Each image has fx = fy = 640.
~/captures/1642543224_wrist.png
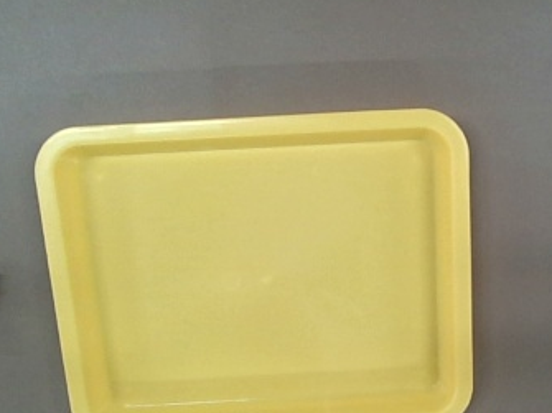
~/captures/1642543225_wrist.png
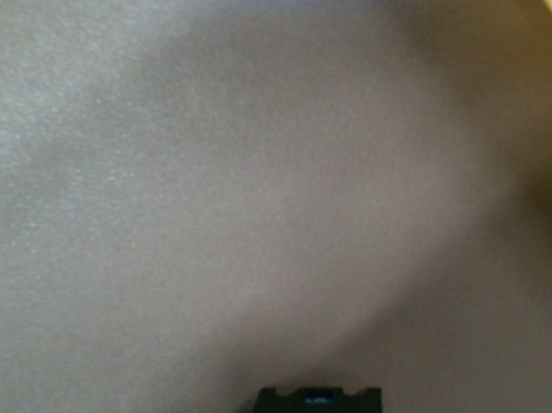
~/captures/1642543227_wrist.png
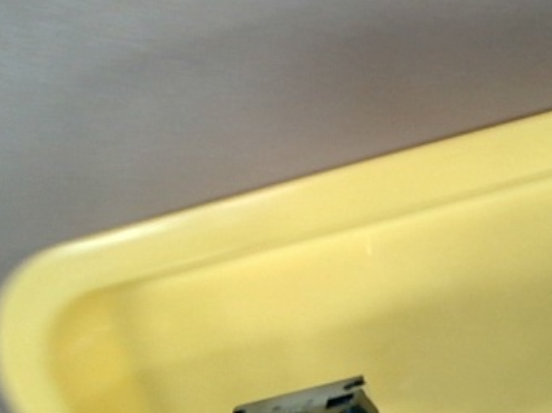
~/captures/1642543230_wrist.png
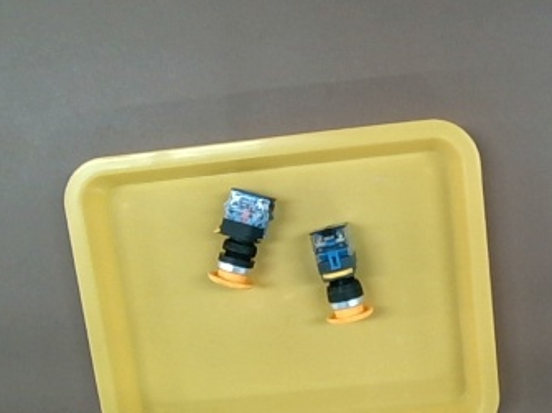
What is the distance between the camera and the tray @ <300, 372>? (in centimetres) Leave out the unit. 54.9
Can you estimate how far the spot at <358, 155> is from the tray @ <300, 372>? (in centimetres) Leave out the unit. 19.4
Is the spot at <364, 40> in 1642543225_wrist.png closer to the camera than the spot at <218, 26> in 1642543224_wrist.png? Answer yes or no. yes
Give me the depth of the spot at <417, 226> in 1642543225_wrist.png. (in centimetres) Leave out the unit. 14.1
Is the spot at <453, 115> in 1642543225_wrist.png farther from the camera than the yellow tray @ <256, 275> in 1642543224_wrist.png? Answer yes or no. no
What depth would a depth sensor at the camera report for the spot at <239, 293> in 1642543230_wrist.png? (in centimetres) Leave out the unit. 55.3
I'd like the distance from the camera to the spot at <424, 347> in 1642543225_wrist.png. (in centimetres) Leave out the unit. 14.7
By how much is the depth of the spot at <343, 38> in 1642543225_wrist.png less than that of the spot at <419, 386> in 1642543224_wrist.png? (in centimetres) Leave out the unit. 40.1
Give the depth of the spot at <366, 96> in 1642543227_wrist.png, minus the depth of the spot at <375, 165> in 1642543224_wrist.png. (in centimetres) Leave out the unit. -33.5
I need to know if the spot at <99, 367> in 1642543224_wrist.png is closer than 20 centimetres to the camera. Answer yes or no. no
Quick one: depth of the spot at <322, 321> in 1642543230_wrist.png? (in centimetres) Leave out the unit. 54.3
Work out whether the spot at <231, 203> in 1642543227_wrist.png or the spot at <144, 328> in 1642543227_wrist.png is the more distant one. spot at <144, 328> in 1642543227_wrist.png
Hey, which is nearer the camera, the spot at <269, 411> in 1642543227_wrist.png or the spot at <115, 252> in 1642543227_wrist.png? spot at <269, 411> in 1642543227_wrist.png
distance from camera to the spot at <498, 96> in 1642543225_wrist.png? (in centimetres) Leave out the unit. 13.3
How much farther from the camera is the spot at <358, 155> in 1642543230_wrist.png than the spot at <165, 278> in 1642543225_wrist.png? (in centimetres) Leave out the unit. 37.1
